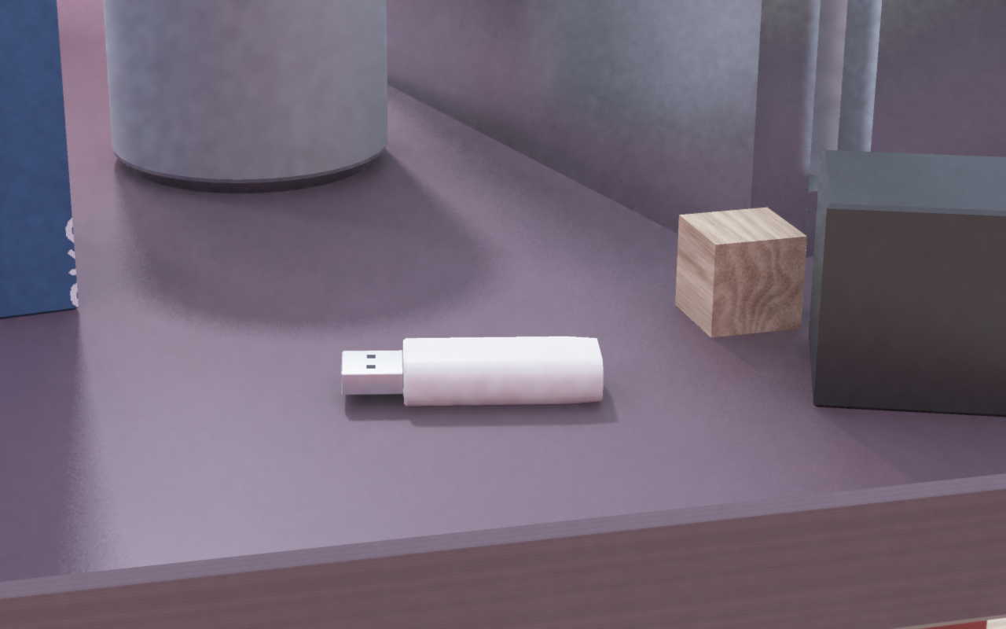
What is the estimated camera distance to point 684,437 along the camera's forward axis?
0.376 m

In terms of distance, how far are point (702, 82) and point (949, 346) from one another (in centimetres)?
11.2

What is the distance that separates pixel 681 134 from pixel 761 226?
58 millimetres

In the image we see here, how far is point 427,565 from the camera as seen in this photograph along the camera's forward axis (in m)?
0.337

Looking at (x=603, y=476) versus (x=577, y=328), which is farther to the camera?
(x=577, y=328)

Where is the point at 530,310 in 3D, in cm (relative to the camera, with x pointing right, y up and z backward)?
(0.6, 0.1, -43.9)

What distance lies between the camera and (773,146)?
0.457 meters

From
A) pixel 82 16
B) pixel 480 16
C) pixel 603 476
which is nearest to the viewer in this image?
pixel 603 476

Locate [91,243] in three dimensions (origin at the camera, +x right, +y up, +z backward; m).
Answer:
(-0.098, 0.017, -0.478)

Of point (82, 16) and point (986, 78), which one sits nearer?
point (986, 78)

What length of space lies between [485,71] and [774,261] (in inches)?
6.49

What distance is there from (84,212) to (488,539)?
0.201 m

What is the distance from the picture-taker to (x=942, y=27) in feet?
1.492

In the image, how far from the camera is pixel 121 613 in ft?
1.071

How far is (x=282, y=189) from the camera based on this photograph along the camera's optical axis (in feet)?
1.698

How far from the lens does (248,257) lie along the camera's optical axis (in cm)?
47.0

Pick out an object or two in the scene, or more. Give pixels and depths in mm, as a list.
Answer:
- block (740, 271): 421 mm

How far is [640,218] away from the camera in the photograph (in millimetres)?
500
